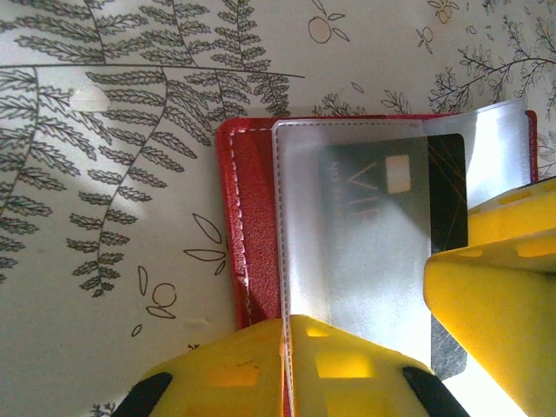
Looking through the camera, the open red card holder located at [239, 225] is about 3.5 inches away.
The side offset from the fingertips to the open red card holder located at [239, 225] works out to 0.5 inches to the left.
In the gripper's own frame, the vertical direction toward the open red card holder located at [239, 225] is up.
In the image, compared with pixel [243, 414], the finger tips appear higher.
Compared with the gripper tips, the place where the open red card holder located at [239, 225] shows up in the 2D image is higher.
